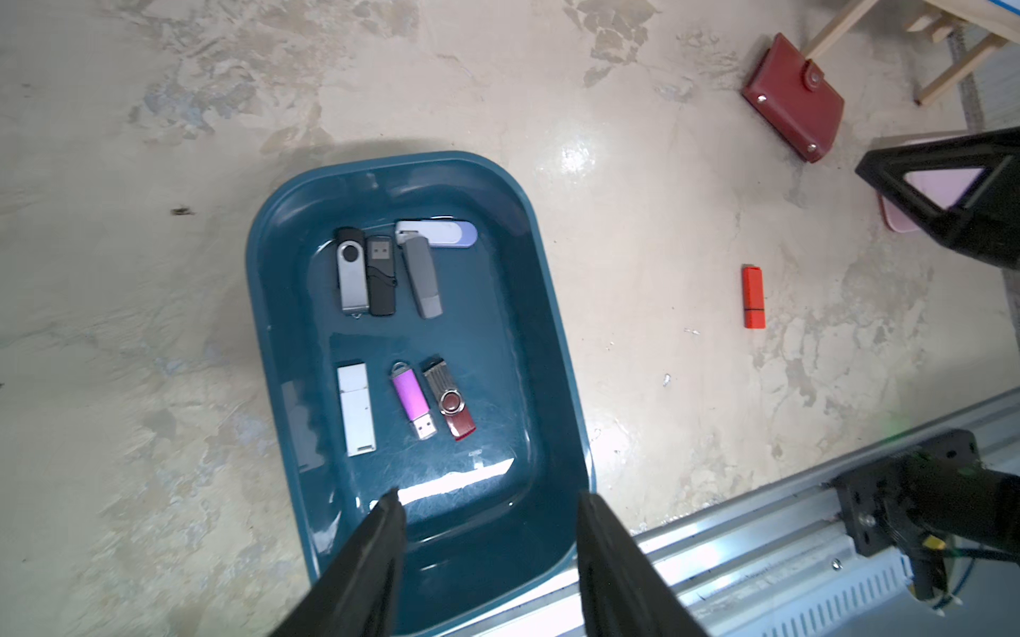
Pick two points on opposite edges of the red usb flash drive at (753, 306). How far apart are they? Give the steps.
Physical span: about 5.5 cm
Opposite edges: (752, 267), (755, 329)
Span in pixels = sqrt((755 - 752)^2 + (329 - 267)^2) = 62 px
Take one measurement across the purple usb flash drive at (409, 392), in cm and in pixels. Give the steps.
Physical span: about 5.4 cm
Opposite edges: (397, 363), (428, 437)
Span in pixels = sqrt((428 - 397)^2 + (437 - 363)^2) = 80 px
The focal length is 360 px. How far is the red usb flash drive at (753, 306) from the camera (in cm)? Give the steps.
Distance = focal length * physical span / span in pixels = 360 * 5.5 / 62 = 31.9 cm
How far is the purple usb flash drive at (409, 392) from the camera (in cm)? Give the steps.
Distance = focal length * physical span / span in pixels = 360 * 5.4 / 80 = 24.3 cm
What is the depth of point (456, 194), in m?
0.246
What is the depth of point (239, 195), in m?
0.243
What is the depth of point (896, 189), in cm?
25.2
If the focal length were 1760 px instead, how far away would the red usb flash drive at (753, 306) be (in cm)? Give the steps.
Distance = focal length * physical span / span in pixels = 1760 * 5.5 / 62 = 156.1 cm
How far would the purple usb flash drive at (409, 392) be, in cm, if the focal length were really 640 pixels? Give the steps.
Distance = focal length * physical span / span in pixels = 640 * 5.4 / 80 = 43.2 cm
